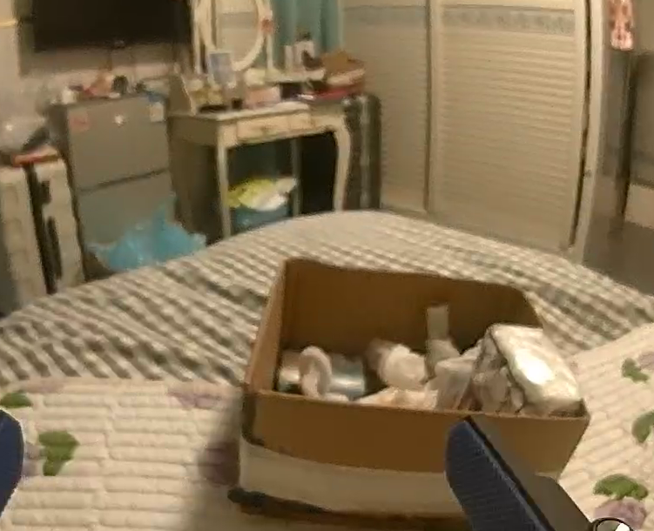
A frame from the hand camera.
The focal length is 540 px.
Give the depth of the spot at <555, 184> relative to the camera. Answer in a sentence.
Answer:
The depth of the spot at <555, 184> is 230 cm.
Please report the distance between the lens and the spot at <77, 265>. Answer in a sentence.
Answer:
From the viewpoint of this photo, the spot at <77, 265> is 171 cm away.
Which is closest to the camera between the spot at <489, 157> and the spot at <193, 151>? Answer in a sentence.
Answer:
For the spot at <489, 157> versus the spot at <193, 151>, closer to the camera is the spot at <193, 151>.
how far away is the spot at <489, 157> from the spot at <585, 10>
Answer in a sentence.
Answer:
As the crow flies, the spot at <585, 10> to the spot at <489, 157> is 87 cm.
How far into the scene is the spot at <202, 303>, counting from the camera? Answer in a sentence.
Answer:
The camera sees the spot at <202, 303> at a depth of 58 cm.
